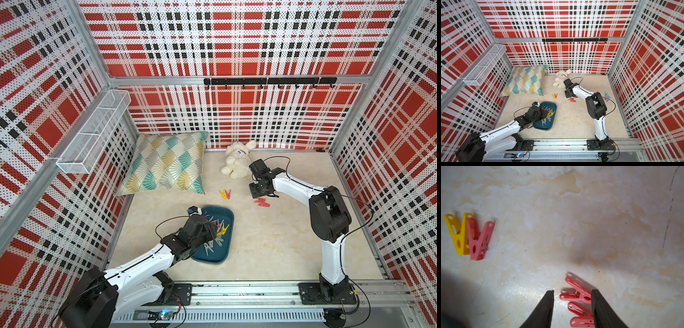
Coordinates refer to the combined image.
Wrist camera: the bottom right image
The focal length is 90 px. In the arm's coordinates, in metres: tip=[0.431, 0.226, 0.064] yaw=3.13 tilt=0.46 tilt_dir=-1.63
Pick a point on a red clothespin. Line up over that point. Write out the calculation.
Red clothespin: pixel (469, 236)
Where the gripper would land: (574, 283)
Offset right in the image ≈ -0.145 m
Offset up in the image ≈ 0.062 m
Image right, in the arm's axes = (cos(yaw), sin(yaw)) = (cos(3.13), sin(3.13)) = (-1.000, 0.012)
Image up, in the arm's axes = (-sin(yaw), cos(yaw)) = (-0.012, -1.000)
Move = offset right · image right + offset up · image up = -0.145 · (-1.000, 0.012) + 0.062 · (-0.012, -1.000) = (0.144, -0.064) m
Target = tip + move = (0.431, 0.226) + (0.144, -0.064) = (0.575, 0.162) m
Length of the move = √(0.144² + (-0.064)²) = 0.158 m
Already lined up (within 0.02 m)? 0.158 ≥ 0.02, so no
